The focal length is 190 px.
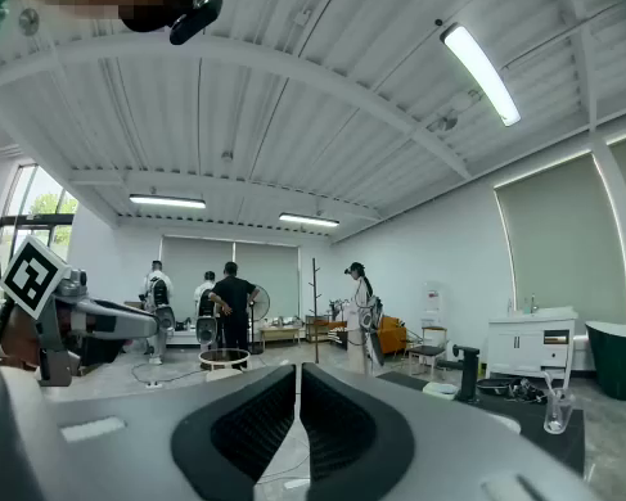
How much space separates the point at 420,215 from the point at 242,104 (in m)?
3.11

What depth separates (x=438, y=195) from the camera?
2.93 meters

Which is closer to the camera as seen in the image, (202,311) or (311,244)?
(202,311)

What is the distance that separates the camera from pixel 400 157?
2.33 meters

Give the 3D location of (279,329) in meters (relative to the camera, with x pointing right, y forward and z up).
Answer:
(-0.710, 3.926, -1.693)

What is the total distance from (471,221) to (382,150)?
1652 millimetres

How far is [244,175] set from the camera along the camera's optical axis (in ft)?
8.53

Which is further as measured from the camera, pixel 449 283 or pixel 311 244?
pixel 311 244

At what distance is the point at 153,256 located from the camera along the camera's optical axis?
3478 millimetres

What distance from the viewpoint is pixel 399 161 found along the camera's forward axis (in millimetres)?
2413

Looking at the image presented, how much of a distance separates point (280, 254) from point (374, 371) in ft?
11.21

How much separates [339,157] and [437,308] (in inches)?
100.80

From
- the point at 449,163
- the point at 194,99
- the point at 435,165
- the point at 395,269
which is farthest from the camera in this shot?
the point at 395,269

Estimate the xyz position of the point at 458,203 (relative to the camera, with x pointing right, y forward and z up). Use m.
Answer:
(2.229, 2.641, 0.755)

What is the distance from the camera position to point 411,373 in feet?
7.26

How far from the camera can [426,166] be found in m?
2.46

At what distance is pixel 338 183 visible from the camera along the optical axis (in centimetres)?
293.9

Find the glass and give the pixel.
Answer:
(555,413)
